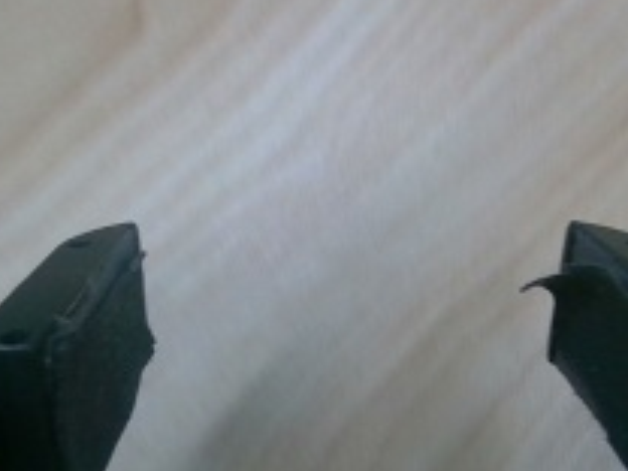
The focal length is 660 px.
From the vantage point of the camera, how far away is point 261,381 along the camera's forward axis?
0.13 metres

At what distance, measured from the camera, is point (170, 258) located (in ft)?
0.47

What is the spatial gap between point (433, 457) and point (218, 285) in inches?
2.19

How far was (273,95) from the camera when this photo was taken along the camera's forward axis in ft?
0.53

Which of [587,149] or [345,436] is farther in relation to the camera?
[587,149]

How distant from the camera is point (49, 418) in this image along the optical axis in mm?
70

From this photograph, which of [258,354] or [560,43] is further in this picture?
[560,43]

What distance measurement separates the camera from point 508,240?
0.14 metres

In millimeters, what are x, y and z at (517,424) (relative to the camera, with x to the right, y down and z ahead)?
(38, 36, 121)

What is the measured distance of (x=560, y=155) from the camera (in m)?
0.15

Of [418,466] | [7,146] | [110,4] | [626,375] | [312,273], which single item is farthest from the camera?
[110,4]

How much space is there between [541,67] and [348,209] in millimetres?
62

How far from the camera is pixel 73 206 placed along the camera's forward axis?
150 mm

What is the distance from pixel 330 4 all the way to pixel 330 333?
0.09 metres

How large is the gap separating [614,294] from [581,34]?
0.337ft

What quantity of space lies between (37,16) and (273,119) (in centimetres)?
7.5

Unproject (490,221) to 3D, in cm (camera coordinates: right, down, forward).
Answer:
(3.8, -0.3, 14.3)

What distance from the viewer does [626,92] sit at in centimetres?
15.8

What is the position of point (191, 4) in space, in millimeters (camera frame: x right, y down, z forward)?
(-33, -61, 179)

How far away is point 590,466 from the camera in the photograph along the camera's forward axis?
0.384ft

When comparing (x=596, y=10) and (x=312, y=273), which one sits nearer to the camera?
(x=312, y=273)

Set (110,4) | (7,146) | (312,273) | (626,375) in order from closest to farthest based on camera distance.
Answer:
(626,375) < (312,273) < (7,146) < (110,4)

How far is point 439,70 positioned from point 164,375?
98 mm
